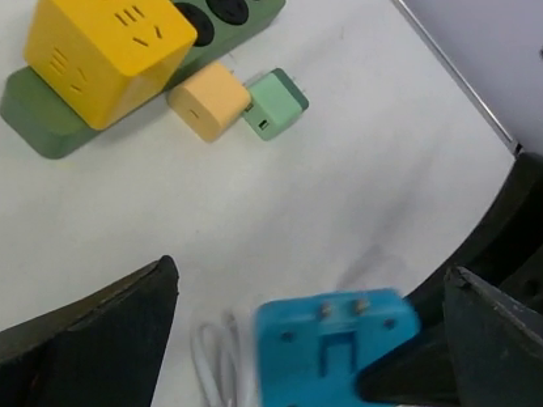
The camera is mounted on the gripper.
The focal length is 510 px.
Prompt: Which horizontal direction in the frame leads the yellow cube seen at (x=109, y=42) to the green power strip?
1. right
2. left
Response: 1. right

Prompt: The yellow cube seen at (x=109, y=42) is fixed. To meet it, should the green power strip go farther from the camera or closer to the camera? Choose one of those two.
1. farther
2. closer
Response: 2. closer

